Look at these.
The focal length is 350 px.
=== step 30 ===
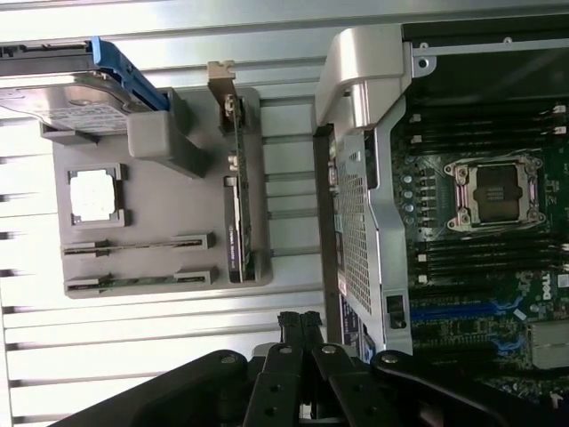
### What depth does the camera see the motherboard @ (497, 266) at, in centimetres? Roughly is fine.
~36 centimeters

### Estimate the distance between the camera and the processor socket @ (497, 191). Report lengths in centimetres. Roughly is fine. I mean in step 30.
~35 centimeters

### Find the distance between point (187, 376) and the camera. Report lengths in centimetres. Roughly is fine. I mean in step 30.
~9 centimeters

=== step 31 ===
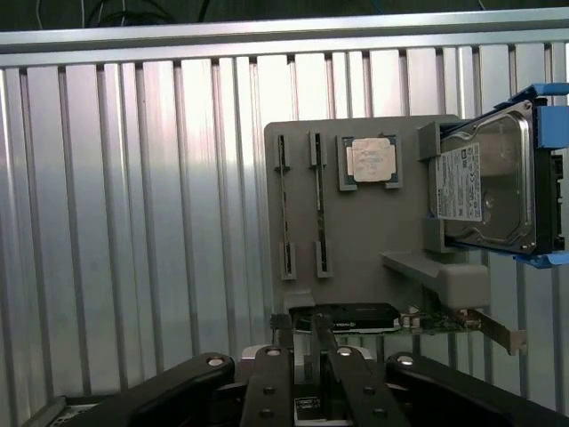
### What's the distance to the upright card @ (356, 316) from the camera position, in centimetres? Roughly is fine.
~30 centimeters

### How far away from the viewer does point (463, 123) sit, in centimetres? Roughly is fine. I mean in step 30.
~35 centimeters

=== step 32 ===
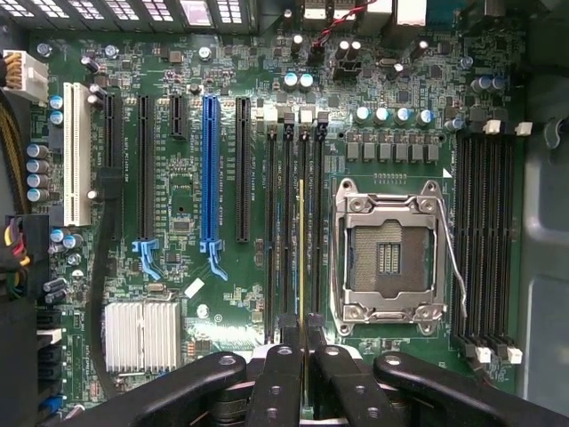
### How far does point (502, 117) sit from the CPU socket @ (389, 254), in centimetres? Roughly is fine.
~12 centimeters

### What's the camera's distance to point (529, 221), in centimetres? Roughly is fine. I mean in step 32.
~23 centimeters

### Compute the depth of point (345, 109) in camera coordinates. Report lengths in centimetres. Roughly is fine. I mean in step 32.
~23 centimeters

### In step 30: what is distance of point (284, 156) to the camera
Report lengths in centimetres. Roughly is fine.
~37 centimeters

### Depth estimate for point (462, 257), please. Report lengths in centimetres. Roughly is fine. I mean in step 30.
~36 centimeters

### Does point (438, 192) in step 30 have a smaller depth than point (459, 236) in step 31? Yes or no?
no

